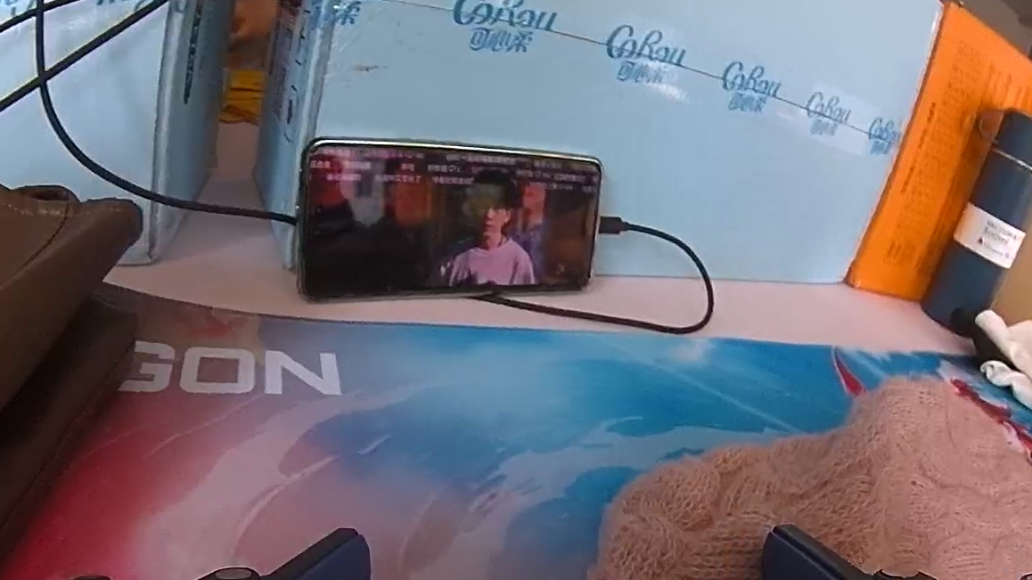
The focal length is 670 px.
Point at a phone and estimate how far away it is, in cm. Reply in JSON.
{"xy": [449, 228], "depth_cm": 30.9}
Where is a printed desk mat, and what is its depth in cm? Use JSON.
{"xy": [387, 437], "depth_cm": 21.7}
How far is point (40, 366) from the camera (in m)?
0.141
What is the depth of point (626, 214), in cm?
38.0
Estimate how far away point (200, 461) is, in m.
0.180
